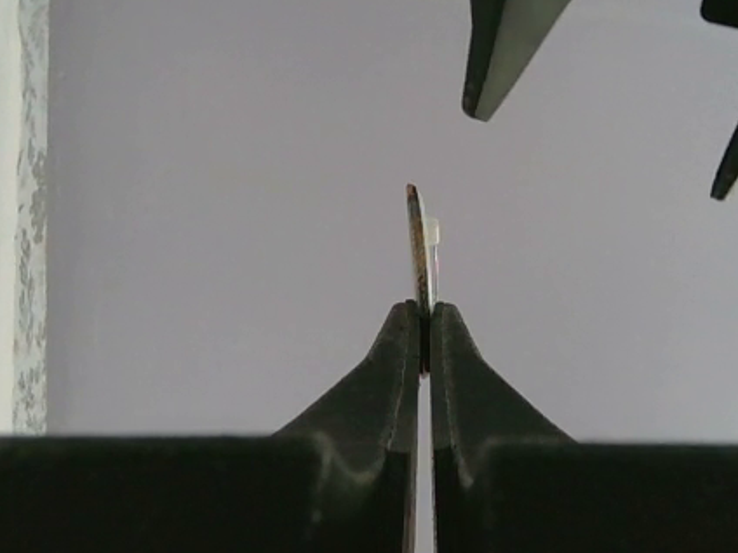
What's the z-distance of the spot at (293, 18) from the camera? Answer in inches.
26.0
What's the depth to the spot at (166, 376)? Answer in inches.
27.4
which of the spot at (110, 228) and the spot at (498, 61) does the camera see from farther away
spot at (110, 228)
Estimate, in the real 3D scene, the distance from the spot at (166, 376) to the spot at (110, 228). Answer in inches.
6.0
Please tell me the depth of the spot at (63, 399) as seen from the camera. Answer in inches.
26.8
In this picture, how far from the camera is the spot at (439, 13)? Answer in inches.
26.8
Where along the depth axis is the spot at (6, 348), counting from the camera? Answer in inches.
21.3
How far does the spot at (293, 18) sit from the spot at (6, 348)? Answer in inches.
15.0
